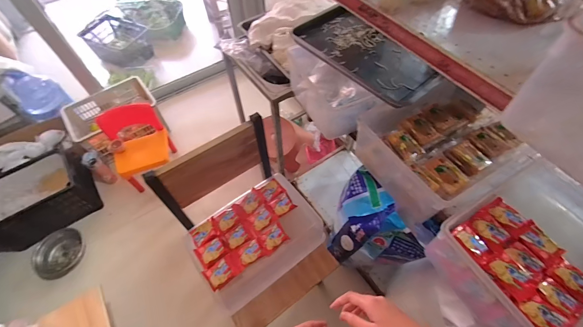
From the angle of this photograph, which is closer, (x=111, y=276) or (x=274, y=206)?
(x=274, y=206)

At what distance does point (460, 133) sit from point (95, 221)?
1.685 metres

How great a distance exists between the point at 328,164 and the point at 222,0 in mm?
1499

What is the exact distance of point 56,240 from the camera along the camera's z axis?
135.9cm

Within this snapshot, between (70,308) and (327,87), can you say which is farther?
(70,308)

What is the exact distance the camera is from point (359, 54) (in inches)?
31.70

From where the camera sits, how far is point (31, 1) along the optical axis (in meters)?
1.249

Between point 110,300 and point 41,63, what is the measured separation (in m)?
1.746

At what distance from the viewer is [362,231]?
823mm

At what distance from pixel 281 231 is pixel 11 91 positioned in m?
1.717

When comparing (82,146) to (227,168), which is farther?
(82,146)

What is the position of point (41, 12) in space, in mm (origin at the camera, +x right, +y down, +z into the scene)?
(-1155, -699, 1296)

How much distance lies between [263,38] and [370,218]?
0.742 meters

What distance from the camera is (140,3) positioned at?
213.5cm

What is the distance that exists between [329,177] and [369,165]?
0.672 meters

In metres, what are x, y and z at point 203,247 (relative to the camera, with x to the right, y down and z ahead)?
(-0.267, 0.255, 0.850)

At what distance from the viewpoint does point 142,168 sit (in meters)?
1.401

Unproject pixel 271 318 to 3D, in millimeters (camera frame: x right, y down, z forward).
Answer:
(-64, 502, 905)

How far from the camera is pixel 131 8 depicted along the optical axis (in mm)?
2090

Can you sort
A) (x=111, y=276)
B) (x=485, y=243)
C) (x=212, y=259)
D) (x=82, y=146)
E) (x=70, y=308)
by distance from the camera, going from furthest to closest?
(x=82, y=146) → (x=111, y=276) → (x=70, y=308) → (x=212, y=259) → (x=485, y=243)

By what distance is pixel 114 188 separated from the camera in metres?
1.538

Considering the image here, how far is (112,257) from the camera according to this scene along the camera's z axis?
4.616 ft

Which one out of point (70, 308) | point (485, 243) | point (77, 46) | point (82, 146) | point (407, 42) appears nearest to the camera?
point (407, 42)
